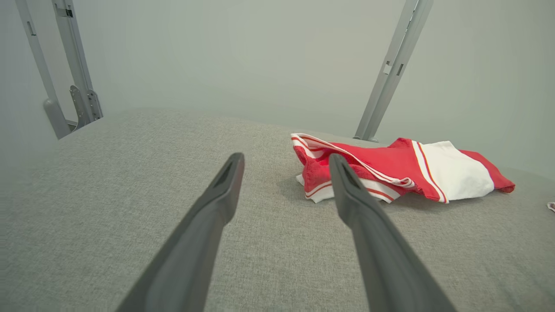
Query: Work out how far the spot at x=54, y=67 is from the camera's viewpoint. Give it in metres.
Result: Roughly 0.633m
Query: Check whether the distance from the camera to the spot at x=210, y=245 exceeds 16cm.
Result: Nope
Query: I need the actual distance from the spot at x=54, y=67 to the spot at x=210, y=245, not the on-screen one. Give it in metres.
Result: Roughly 0.936m
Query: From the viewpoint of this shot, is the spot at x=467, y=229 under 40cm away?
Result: Yep
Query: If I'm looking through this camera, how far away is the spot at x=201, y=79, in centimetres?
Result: Roughly 70.6cm
